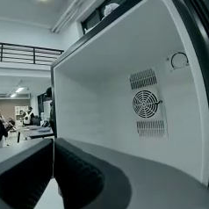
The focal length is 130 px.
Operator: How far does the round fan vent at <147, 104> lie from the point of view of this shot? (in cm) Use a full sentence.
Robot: From the lens, the round fan vent at <147, 104> is about 43 cm away.
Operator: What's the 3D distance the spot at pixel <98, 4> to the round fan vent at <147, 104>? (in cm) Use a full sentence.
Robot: Between the spot at pixel <98, 4> and the round fan vent at <147, 104>, the distance is 434 cm.
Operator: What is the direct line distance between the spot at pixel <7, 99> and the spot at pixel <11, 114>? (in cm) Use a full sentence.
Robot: The spot at pixel <11, 114> lies at a distance from the spot at pixel <7, 99> of about 66 cm.
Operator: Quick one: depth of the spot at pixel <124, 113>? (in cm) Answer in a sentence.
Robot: The distance between the camera and the spot at pixel <124, 113> comes out to 49 cm.
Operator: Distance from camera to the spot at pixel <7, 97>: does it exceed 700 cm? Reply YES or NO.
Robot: NO
